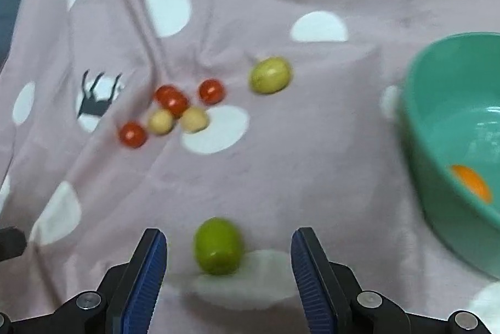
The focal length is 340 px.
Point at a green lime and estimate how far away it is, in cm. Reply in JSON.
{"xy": [217, 246], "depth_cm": 20.8}
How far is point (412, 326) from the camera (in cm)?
6.7
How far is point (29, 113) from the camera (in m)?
0.444
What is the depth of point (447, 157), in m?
0.235
